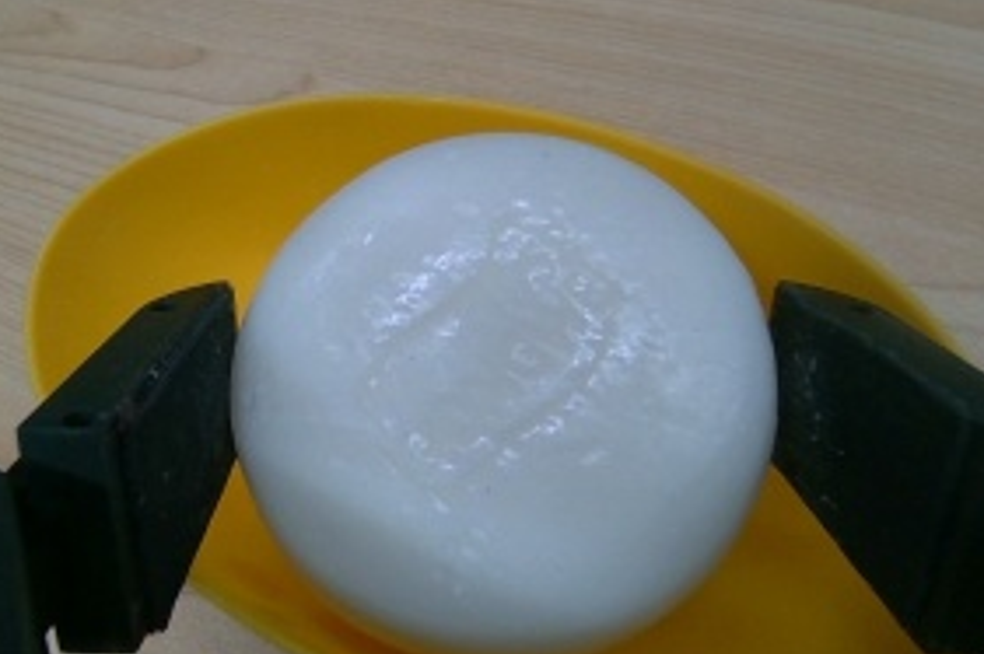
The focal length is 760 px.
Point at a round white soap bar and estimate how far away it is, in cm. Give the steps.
Location: (506, 400)
Endpoints: (319, 208), (693, 582)
Apparent size = sqrt((693 - 319)^2 + (582 - 208)^2) = 529 px
Actual size ≈ 5.4 cm
Distance from the camera = focal length * actual size / apparent size = 760 * 5.4 / 529 = 7.8 cm
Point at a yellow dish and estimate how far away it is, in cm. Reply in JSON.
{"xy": [187, 239], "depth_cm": 10.9}
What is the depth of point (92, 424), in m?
0.065
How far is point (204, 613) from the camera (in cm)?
14.1
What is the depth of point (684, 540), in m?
0.071
